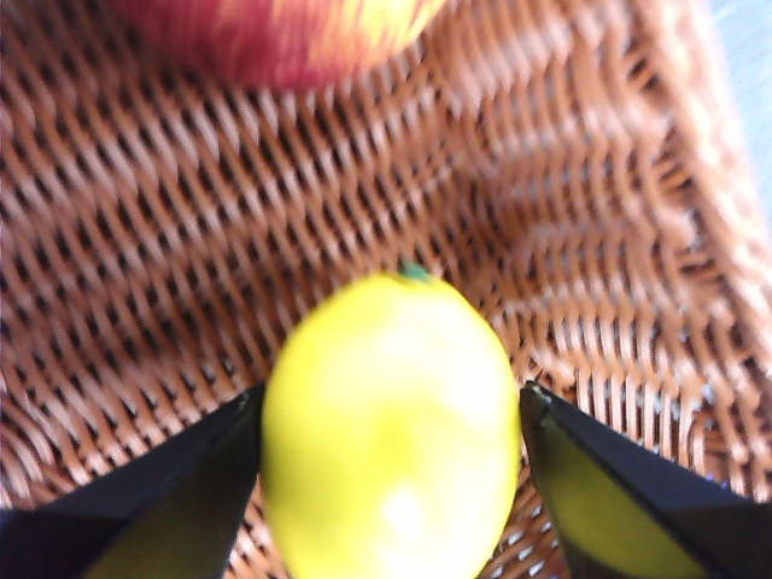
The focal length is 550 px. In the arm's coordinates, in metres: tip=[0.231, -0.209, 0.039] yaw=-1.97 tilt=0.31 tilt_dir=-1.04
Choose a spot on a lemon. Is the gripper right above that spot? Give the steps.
Lemon: pixel (392, 427)
Spot straight below the gripper: (394, 400)
Offset right in the picture ≈ -0.006 m
Offset up in the picture ≈ 0.003 m
Picture right, in the arm's axes = (cos(yaw), sin(yaw)) = (cos(-1.97), sin(-1.97)) = (-0.389, -0.921)
Picture up, in the arm's axes = (-sin(yaw), cos(yaw)) = (0.921, -0.389)
Move = offset right × picture right + offset up × picture up = -0.006 × (-0.389, -0.921) + 0.003 × (0.921, -0.389) = (0.005, 0.004) m
New position = tip + move = (0.231, -0.209) + (0.005, 0.004) = (0.236, -0.205) m
Length of the move = √(0.005² + 0.004²) = 0.006 m
Lined up (within 0.02 m)? 0.006 < 0.02, so yes
